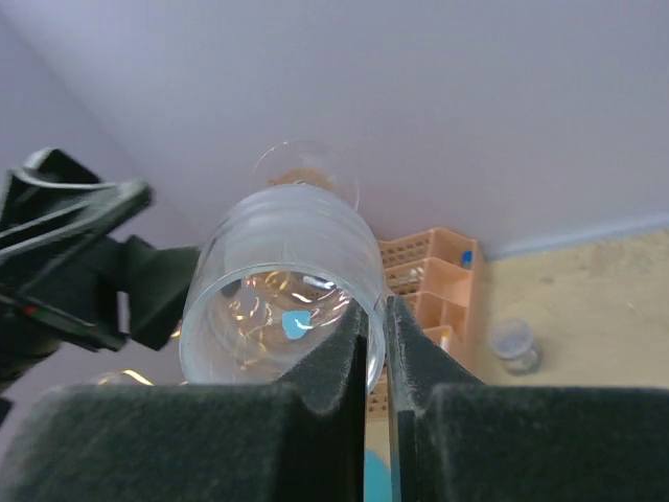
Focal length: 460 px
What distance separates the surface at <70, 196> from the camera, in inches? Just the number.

9.9

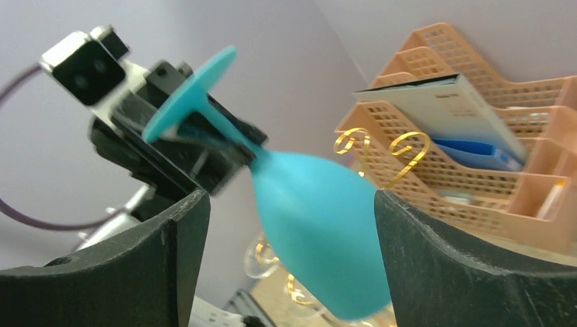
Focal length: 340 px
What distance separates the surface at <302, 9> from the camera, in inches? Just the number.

37.5

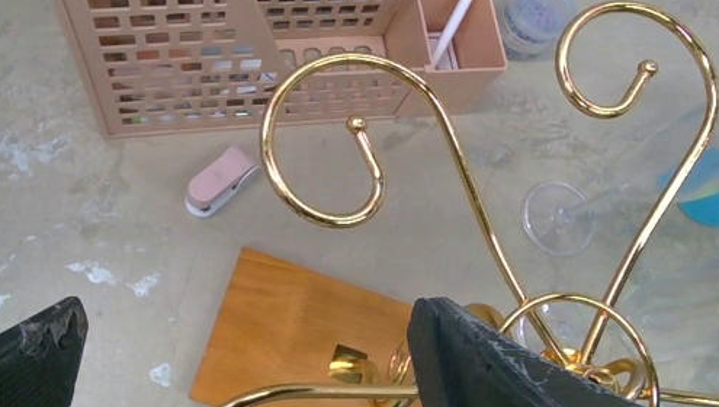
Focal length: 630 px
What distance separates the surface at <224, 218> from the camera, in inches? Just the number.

19.8

